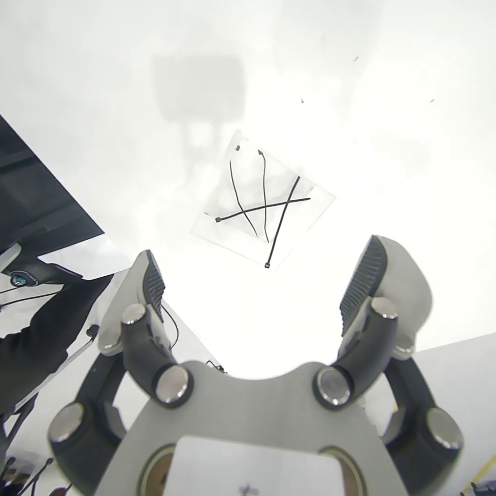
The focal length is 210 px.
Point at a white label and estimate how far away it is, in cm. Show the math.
Position in the image: (207, 470)
Endpoints: (170, 469), (340, 469)
Size in pixels = 340 - 170 = 170 px
Actual size ≈ 3.5 cm
Distance from the camera = focal length · actual size / size in pixels = 210 · 3.5 / 170 = 4.3 cm
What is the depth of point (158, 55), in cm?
15.8
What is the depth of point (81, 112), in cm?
17.3
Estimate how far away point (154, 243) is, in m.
0.238
